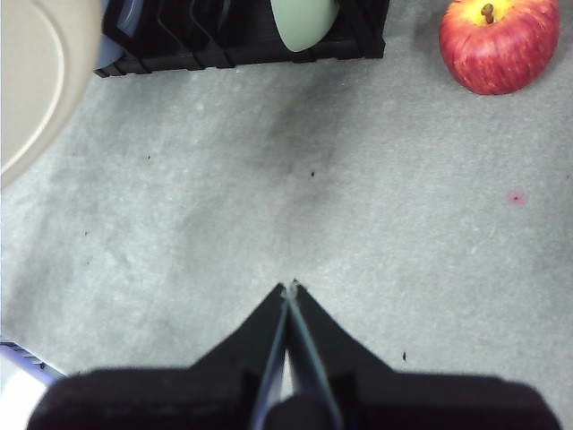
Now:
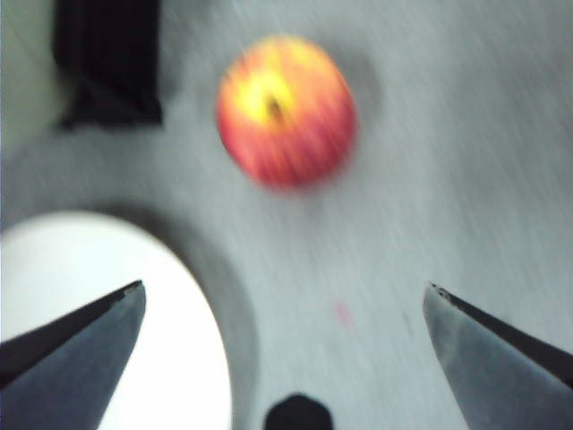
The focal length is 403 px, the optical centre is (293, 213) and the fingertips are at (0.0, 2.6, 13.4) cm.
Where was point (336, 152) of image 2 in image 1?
[541, 55]
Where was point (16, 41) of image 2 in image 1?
out of view
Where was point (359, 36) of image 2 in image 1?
out of view
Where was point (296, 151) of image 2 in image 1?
[507, 48]
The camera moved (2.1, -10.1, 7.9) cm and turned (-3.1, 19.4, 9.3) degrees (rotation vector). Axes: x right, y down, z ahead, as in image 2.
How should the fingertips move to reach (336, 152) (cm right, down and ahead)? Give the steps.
In image 1: (541, 55)
Lens distortion: small
Without the rotation = (541, 55) rotated by (3.1, -19.4, -9.3) degrees = (358, 26)
Disparity in y = 26 - 152 = -126 px
Pixels from centre = 26 - 213 = -187 px
Depth = (focal length * move down - pixels from centre * move ahead) / disparity = (403 * (-10.1) - (-187) * 7.9) / (-126) = (-4070.3 - (-1477.3)) / (-126) = -2593 / (-126) = 20.6 cm
Right of the camera = (x - centre x) * depth / focal length = (336 - 293) * 20.6 / 403 = 2.2 cm
Down from the camera = (y - centre y) * depth / focal length = (152 - 213) * 20.6 / 403 = -3.1 cm
Offset = (right, down, depth) - fingertips = (2.2, -3.1, 20.6) - (0.0, 2.6, 13.4) = (2.2, -5.7, 7.2) cm
If I closed now, would that point be between the fingertips? no
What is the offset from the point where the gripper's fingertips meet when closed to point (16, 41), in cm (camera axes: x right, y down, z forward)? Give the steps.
In image 1: out of view, so can't triangulate
Depth ≈ 16.6 cm
Right of the camera = (x - centre x) * depth / focal length = (16 - 293) * 16.6 / 403 = -11.4 cm
Down from the camera = (y - centre y) * depth / focal length = (41 - 213) * 16.6 / 403 = -7.1 cm
Offset = (right, down, depth) - fingertips = (-11.4, -7.1, 16.6) - (0.0, 2.6, 13.4) = (-11.4, -9.7, 3.2) cm
If I closed now, would that point be between the fingertips? no
